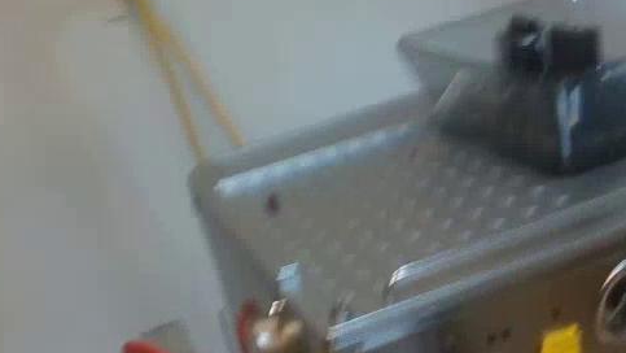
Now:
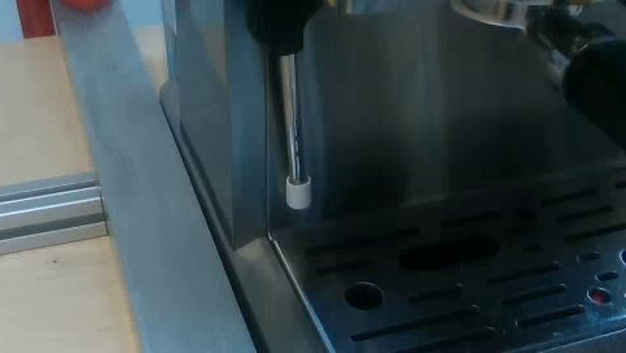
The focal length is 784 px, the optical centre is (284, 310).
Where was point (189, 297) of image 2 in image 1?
out of view
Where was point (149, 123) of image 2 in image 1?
out of view
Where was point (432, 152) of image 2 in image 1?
out of view
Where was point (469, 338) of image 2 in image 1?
out of view
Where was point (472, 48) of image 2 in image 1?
out of view
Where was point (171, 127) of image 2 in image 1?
out of view
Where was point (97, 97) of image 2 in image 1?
out of view
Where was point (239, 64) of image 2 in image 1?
out of view
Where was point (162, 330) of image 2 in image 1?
out of view
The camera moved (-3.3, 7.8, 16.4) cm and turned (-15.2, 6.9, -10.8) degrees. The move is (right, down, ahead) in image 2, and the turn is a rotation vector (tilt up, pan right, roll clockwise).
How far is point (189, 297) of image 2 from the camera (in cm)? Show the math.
Same point in image 1: out of view, so can't triangulate
Depth ≈ 39.1 cm
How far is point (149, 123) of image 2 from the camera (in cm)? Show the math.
Same point in image 1: out of view, so can't triangulate
Depth ≈ 49.9 cm
